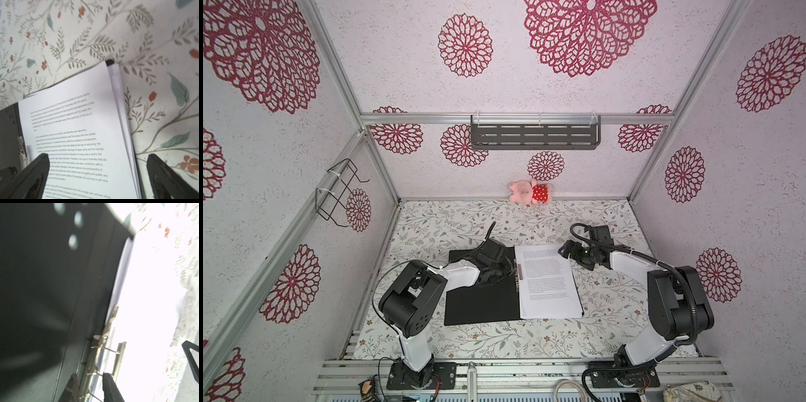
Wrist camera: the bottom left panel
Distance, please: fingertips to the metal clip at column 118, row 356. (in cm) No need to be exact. ~4 cm
